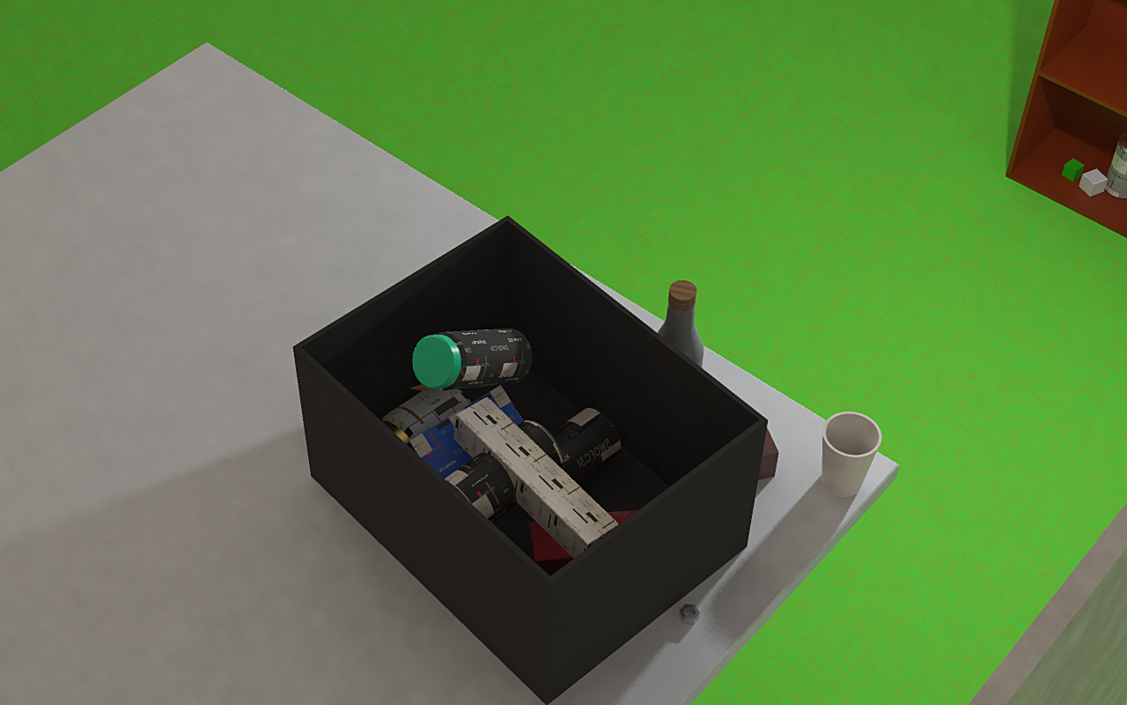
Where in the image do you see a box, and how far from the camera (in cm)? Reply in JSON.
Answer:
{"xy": [534, 478], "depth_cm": 177.7}

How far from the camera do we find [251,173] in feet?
7.69

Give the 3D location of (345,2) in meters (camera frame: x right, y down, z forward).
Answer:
(-0.484, -0.778, 3.914)

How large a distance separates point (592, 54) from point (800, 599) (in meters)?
1.44

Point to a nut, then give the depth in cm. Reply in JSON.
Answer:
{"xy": [691, 610], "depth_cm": 189.1}

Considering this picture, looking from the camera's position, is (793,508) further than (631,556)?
Yes

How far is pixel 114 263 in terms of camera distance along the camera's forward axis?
222.7 centimetres

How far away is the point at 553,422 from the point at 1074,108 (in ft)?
6.40

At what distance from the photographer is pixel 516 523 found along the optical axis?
1.97 metres

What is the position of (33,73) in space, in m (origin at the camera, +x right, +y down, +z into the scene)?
(-1.121, -0.590, 3.729)

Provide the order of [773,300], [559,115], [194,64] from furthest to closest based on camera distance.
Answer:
[559,115], [773,300], [194,64]

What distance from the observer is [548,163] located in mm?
3573

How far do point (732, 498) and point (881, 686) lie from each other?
105.3cm

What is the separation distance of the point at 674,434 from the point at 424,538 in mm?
303

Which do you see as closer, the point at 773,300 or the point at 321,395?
the point at 321,395

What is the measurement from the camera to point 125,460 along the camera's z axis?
2017 millimetres

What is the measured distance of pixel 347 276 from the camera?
222.0cm

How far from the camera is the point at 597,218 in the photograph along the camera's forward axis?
3470 millimetres

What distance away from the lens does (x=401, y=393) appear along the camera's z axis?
2.03 meters
